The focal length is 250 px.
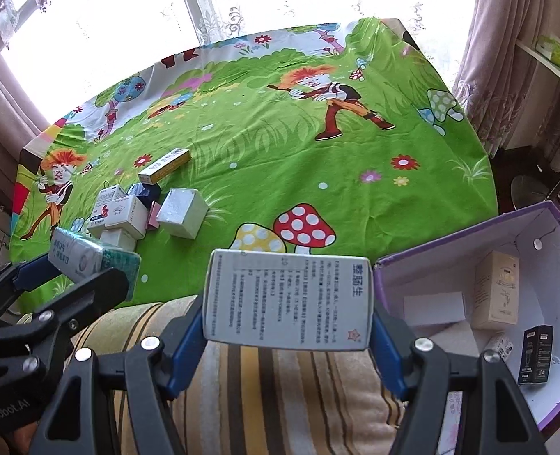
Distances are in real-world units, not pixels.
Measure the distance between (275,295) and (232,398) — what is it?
6.9 cm

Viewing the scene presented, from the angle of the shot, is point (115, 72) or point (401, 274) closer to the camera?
point (401, 274)

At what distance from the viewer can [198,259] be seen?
260 mm

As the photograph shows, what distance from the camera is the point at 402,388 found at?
6.1 cm

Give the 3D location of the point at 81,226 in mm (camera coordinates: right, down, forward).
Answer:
(-337, -1, 332)

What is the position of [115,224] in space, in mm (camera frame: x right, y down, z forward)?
(-197, -3, 258)

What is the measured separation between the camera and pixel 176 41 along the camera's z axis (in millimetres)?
569

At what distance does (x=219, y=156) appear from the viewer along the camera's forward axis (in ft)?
1.112

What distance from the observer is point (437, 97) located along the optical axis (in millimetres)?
282

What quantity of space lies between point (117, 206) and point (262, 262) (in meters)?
0.265

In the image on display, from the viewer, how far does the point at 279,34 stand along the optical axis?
0.524 metres

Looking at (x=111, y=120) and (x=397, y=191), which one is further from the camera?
(x=111, y=120)

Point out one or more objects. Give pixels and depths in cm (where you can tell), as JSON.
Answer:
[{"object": "cream carton", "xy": [496, 295], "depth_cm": 21.7}, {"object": "striped cushion", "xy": [276, 414], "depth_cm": 10.2}, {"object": "white medicine box", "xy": [289, 299], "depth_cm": 9.7}, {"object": "black box", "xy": [537, 353]}]

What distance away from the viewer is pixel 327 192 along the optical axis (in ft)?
0.899

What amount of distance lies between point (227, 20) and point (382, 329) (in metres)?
0.757

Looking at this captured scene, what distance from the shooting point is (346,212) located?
0.256 meters

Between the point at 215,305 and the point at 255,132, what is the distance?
0.309 meters

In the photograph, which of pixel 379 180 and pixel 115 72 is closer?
pixel 379 180
